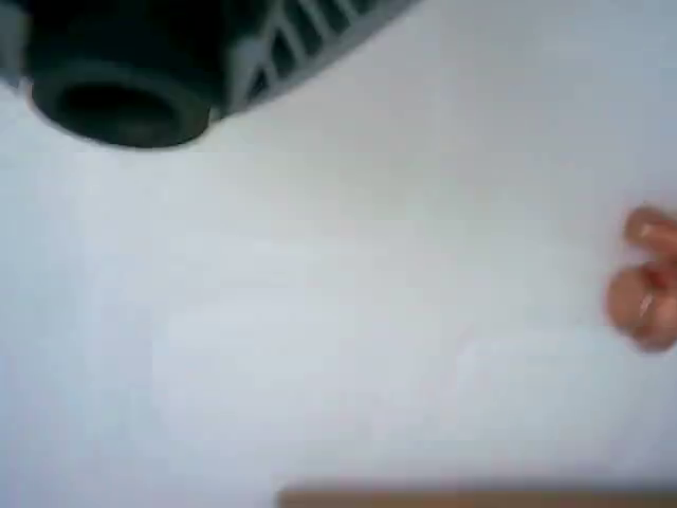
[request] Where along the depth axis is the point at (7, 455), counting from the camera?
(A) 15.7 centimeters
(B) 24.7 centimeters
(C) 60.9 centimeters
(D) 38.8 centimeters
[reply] A
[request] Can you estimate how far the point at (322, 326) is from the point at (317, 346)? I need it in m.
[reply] 0.007 meters
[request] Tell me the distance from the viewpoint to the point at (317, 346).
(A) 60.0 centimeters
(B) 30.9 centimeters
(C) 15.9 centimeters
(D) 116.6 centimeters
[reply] C
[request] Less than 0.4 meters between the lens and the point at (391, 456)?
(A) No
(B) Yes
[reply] B
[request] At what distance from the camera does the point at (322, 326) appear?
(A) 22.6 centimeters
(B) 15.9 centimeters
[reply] B
